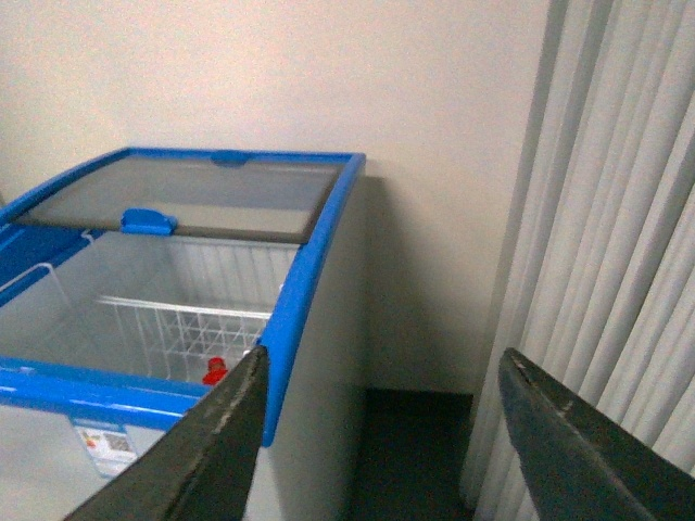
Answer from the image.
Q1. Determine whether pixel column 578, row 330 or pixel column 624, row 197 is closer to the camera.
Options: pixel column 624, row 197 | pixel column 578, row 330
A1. pixel column 624, row 197

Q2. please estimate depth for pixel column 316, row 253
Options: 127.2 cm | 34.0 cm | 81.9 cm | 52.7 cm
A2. 52.7 cm

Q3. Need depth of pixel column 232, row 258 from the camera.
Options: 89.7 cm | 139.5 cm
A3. 89.7 cm

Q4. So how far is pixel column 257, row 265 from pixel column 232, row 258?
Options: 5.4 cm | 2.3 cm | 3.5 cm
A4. 5.4 cm

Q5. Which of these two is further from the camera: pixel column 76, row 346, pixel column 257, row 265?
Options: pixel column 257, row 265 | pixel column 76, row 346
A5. pixel column 257, row 265

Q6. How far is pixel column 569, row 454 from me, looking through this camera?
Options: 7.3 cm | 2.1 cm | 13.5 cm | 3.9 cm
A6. 7.3 cm

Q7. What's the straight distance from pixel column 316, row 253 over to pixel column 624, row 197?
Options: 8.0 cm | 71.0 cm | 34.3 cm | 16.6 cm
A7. 34.3 cm

